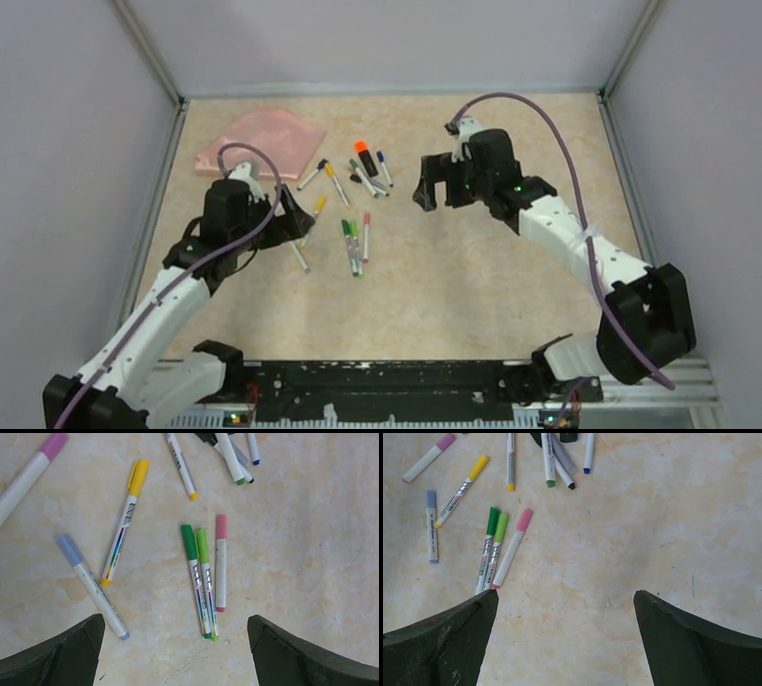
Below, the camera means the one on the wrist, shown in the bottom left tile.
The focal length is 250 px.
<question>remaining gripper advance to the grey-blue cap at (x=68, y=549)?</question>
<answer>Looks like 4.0 in.</answer>
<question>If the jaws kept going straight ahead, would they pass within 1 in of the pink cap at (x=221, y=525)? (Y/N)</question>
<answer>N.</answer>
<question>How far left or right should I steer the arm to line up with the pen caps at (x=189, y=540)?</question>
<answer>Roughly 0.6 in to the right.</answer>
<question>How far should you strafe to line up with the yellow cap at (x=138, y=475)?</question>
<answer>1.6 in to the left to line up with the yellow cap at (x=138, y=475).</answer>
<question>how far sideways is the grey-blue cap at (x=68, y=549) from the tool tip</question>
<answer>Maybe 4.1 in to the left.</answer>
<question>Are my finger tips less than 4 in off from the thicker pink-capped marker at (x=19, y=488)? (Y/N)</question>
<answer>N.</answer>
